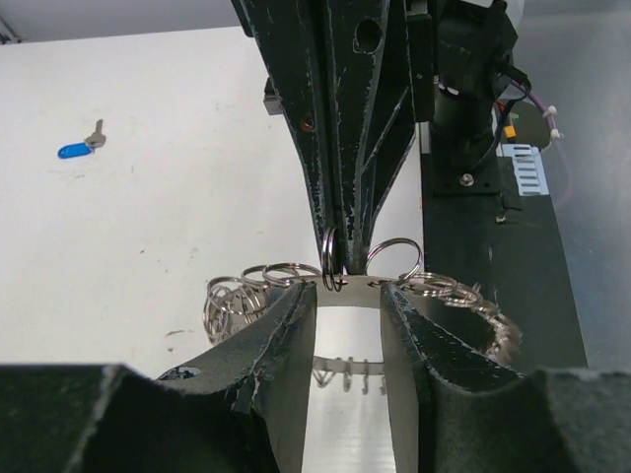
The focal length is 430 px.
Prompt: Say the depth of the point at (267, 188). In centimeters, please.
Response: I'd estimate 48.2 centimeters.

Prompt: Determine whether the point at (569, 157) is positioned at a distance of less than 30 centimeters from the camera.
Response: No.

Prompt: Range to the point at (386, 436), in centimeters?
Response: Its depth is about 32.8 centimeters.

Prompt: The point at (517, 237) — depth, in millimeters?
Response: I'd say 396 millimeters.

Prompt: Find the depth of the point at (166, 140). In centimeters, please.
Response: Its depth is about 55.3 centimeters.

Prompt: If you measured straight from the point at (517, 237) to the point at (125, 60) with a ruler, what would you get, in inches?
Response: Approximately 24.0 inches.

